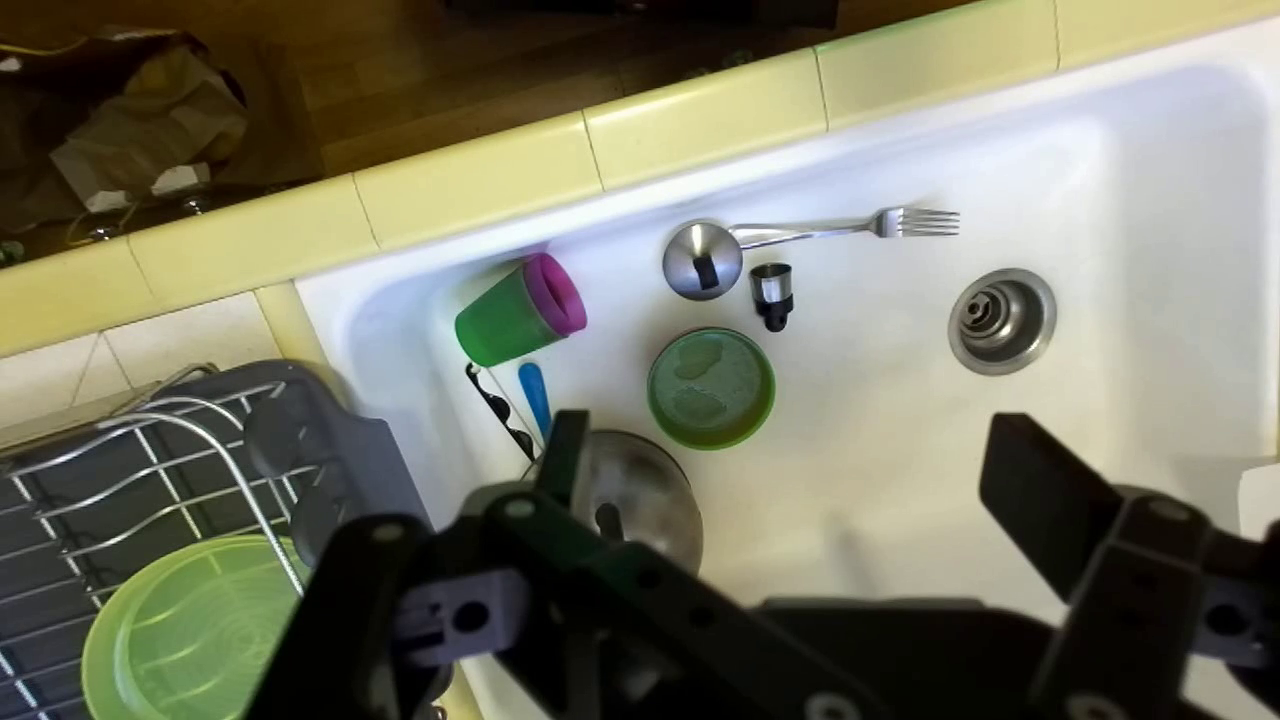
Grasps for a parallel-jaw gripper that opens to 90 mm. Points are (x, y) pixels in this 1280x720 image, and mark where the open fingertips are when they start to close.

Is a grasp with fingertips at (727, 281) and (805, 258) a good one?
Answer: No

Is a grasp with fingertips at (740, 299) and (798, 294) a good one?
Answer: Yes

